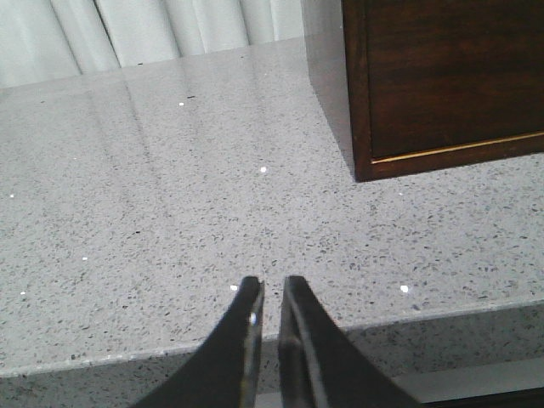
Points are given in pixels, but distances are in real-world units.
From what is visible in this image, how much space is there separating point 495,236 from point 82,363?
0.21m

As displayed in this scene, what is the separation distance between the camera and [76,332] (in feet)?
0.71

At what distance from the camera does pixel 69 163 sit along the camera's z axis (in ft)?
1.35

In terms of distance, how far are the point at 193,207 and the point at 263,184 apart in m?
0.05

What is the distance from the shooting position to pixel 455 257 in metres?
0.21

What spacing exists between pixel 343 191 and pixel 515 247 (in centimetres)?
10.6

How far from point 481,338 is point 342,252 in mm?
76

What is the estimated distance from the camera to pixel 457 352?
195 mm

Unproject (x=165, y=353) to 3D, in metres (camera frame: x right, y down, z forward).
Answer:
(-0.050, 0.078, 0.197)

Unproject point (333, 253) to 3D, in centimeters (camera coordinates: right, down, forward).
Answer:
(3.4, 3.7, 23.3)

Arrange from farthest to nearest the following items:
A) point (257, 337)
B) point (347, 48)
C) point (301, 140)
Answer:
point (301, 140) → point (347, 48) → point (257, 337)

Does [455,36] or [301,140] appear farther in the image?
[301,140]

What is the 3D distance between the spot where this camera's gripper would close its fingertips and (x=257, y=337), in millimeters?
35

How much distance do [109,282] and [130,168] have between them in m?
0.15

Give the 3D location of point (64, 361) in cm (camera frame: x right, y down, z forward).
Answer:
(-9.9, 8.3, 20.2)

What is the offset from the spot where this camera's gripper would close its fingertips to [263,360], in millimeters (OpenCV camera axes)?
(-4, 49, 83)

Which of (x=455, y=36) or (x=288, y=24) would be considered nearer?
(x=455, y=36)

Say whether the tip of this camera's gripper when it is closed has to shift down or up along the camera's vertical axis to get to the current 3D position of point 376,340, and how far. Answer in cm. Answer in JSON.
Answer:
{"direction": "down", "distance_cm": 3.7}

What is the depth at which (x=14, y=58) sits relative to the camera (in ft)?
2.44

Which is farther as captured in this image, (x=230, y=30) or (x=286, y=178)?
(x=230, y=30)

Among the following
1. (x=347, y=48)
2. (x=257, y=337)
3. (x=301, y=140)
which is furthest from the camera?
(x=301, y=140)

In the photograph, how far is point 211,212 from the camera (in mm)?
290

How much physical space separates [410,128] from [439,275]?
0.332ft

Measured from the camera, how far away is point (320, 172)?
31.0 cm

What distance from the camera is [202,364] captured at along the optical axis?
0.07 m

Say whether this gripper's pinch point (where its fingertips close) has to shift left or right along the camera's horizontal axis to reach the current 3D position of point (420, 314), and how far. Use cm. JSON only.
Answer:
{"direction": "right", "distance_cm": 6.7}

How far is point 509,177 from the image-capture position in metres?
0.26
